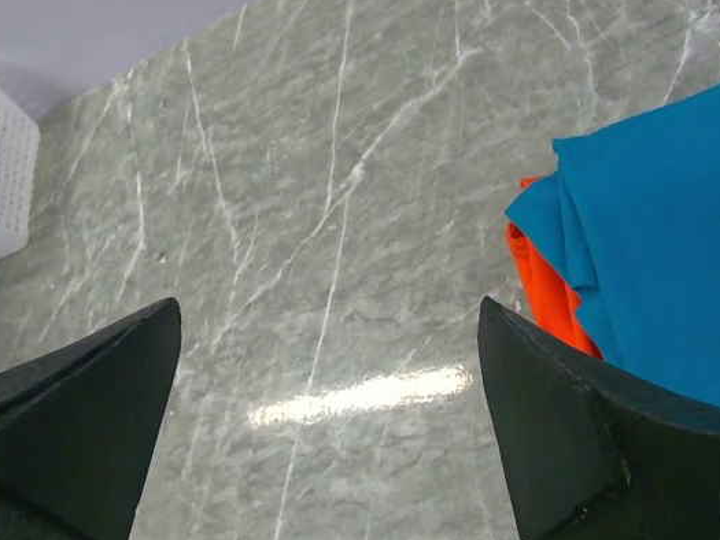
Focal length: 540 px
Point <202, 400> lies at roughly 49.2 centimeters from the camera.
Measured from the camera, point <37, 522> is 8.2 centimeters away.
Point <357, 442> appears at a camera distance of 42.0 centimeters.
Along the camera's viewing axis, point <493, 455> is 37.5 centimeters out.
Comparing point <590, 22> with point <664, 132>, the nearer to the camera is point <664, 132>.
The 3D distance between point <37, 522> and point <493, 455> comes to 33.6 centimeters.
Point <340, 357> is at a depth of 44.4 centimeters.
